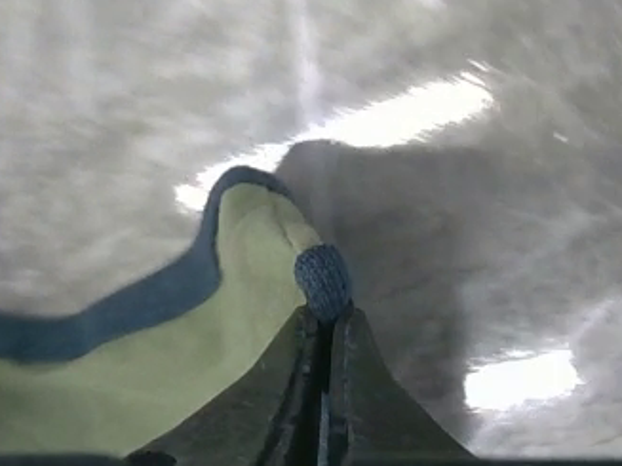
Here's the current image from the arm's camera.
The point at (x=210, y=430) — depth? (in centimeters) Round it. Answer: It's about 9 cm away.
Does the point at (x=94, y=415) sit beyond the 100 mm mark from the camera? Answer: yes
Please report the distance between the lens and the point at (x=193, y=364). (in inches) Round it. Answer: The depth is 10 in.
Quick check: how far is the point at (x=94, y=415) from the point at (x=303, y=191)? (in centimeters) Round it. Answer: Estimated: 12 cm.
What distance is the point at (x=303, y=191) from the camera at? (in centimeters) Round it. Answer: Close to 21 cm.
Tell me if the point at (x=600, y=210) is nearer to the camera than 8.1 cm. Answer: no
